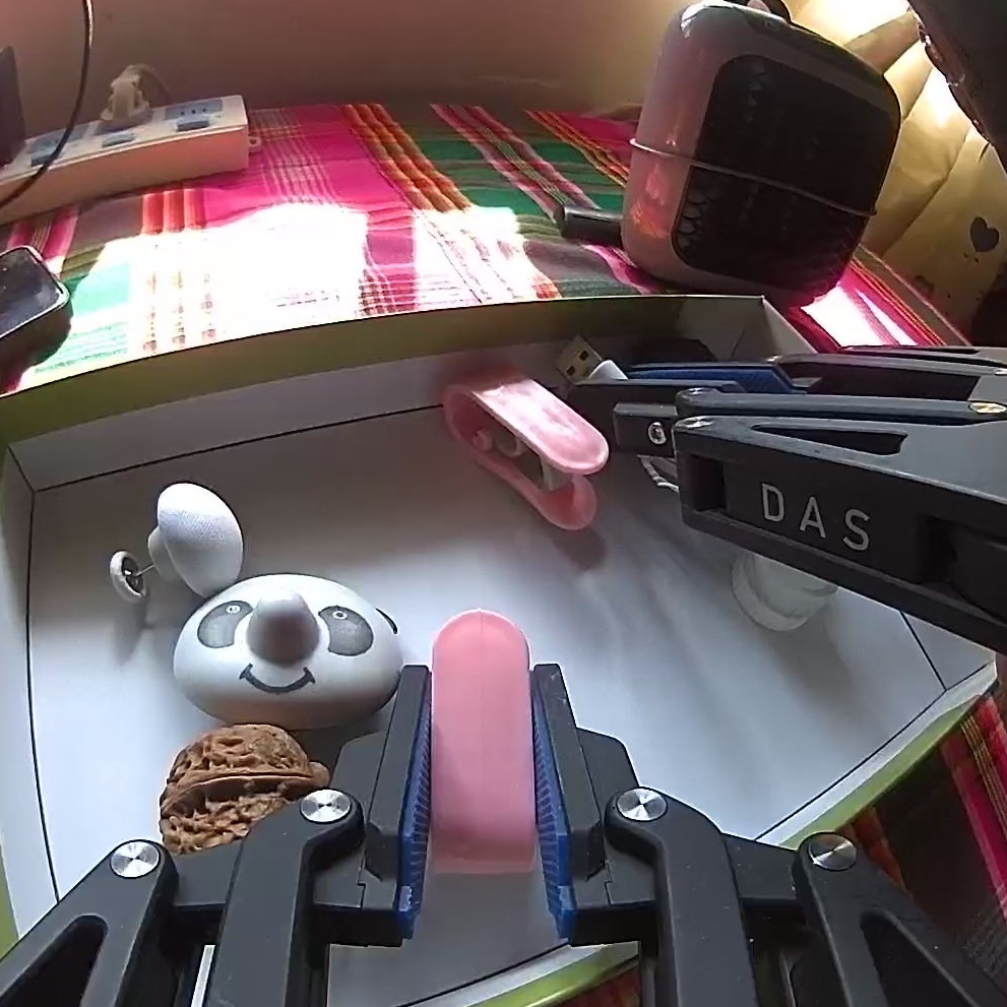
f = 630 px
If someone slid the pink clip at 503,416 over to the brown bumpy walnut at 232,777, would it travel up or down in the frame? Down.
In this photo, with respect to the brown bumpy walnut at 232,777, does the pink clip at 503,416 appear left or right? Right.
Can you tell me if the pink clip at 503,416 is too wide for a gripper that opens to 1 centimetre? Return a boolean. True
Which is it for the pink clip at 503,416 to reach the brown bumpy walnut at 232,777: farther from the camera, or closer to it? Closer.
